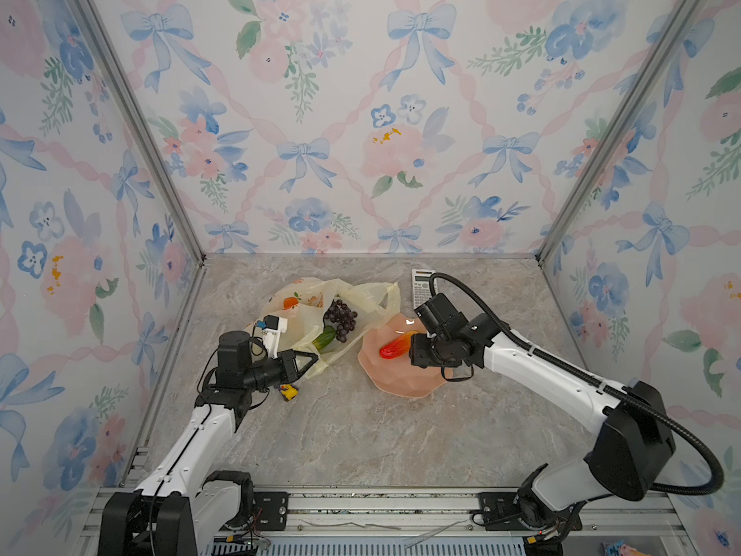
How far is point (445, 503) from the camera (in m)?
0.781
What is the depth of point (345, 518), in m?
0.752
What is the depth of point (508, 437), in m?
0.864
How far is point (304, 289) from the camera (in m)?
1.031
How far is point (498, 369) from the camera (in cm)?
57.1
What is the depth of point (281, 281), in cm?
117.8
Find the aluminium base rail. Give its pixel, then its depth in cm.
(329, 525), 74.2 cm
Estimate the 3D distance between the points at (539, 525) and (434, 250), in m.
0.851
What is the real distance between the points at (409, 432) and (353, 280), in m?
0.515
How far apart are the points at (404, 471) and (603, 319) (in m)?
0.685
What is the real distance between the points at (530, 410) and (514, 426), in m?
0.061
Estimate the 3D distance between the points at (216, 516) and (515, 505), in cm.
59.3
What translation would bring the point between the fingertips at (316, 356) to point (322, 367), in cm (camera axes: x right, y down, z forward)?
1.6, 2.0, -2.1
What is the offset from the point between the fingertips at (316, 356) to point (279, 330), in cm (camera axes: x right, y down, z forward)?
-7.2, -6.4, -4.8
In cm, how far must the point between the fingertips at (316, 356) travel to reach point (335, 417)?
18.4
